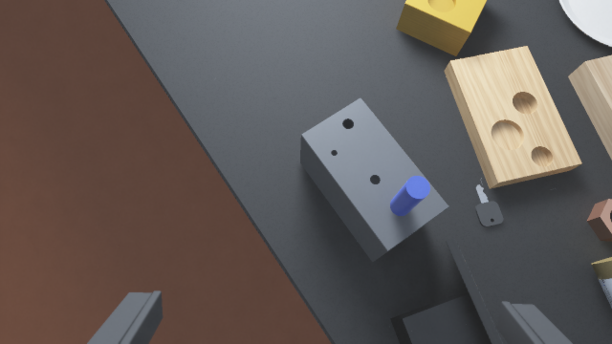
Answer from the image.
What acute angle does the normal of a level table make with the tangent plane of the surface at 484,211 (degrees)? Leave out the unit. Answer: 90
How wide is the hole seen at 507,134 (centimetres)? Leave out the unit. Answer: 3.4
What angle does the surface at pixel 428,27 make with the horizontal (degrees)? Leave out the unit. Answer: 90
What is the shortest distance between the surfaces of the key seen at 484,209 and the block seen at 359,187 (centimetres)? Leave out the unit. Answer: 5.6
